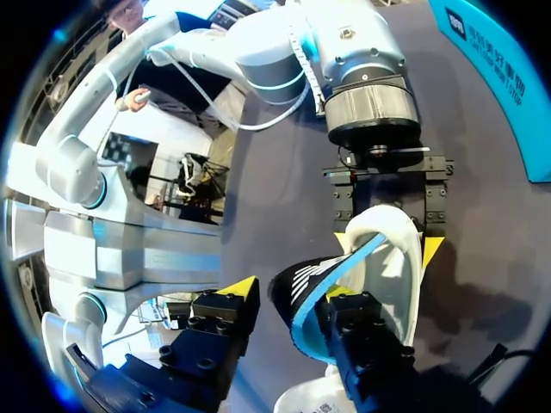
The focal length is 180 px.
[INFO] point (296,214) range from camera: 30.4 cm
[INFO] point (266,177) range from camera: 37.7 cm
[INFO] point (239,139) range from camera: 49.7 cm
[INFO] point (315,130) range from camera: 30.7 cm
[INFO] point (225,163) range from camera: 227.9 cm
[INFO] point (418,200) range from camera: 17.7 cm
